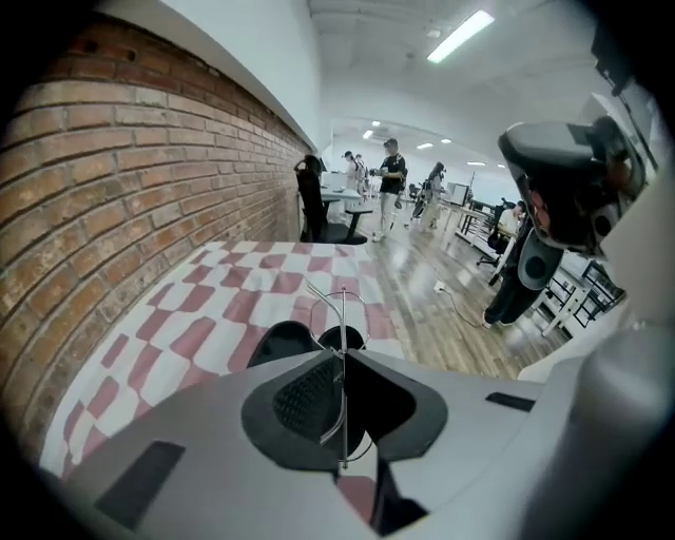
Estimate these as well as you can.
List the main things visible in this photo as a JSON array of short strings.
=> ["brick wall", "checkered cloth", "gripper", "thin wire-framed object", "office chair", "people", "desks", "wood-look floor", "ceiling lights"]
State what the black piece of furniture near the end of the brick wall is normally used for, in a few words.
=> Sitting on
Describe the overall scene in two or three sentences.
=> A wide, fisheye view looks past a grey gripper with dark jaws toward a surface covered with a checkered cloth beside a brick wall. Beyond it is a bright, open room with a wood-look floor, desks and office chairs. Several people are standing in the background under ceiling lights.
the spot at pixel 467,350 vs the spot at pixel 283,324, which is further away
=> spot at pixel 467,350
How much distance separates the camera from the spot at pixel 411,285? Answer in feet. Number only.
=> 5.3
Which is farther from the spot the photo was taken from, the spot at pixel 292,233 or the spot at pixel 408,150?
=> spot at pixel 408,150
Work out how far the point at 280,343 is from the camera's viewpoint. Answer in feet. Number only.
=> 0.7
